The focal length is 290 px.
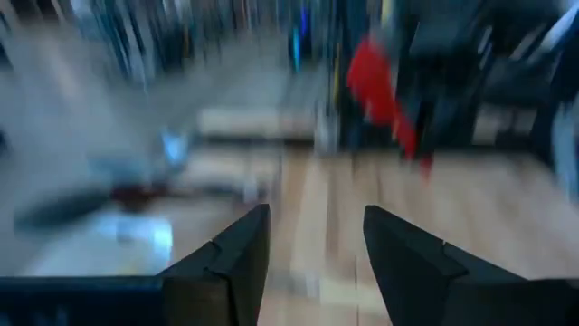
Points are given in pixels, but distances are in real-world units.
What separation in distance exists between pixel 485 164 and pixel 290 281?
17.83 inches

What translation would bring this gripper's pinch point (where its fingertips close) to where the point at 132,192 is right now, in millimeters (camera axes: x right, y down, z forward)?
(-229, 18, 291)

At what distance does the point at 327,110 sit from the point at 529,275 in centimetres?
42.8

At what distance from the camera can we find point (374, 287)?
36.4 cm

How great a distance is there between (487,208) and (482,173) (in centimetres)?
10.4

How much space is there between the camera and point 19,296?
1.40 inches

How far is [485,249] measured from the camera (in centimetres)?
40.4

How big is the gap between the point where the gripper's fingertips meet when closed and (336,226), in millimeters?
355

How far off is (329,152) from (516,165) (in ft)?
1.186

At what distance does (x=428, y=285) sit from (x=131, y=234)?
0.411m

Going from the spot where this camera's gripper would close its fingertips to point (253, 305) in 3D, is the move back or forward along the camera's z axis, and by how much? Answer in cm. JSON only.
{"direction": "back", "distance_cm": 2.8}

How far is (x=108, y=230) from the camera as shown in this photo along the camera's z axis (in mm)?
388

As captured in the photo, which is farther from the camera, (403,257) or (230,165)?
(230,165)

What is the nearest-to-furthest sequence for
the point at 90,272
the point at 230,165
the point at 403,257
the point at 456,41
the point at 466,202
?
the point at 403,257 < the point at 456,41 < the point at 90,272 < the point at 466,202 < the point at 230,165

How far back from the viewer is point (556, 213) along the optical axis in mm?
454

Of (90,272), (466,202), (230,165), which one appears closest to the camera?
(90,272)

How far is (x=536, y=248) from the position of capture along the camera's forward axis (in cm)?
40.1

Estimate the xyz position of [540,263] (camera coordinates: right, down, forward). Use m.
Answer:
(0.327, 0.128, 0.382)

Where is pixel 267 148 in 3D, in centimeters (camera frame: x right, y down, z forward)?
(-5.5, -3.7, 65.3)

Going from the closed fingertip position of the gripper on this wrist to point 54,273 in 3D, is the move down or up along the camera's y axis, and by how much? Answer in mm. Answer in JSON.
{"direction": "down", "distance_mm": 107}

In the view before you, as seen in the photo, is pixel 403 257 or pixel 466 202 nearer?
pixel 403 257

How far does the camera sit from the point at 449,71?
0.321 m

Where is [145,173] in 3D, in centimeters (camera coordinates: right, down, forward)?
(-21.7, 1.1, 43.2)

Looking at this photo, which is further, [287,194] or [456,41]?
[287,194]

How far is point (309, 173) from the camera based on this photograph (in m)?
0.571

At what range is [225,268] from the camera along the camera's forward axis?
0.062 meters

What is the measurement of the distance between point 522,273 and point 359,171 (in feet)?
0.940
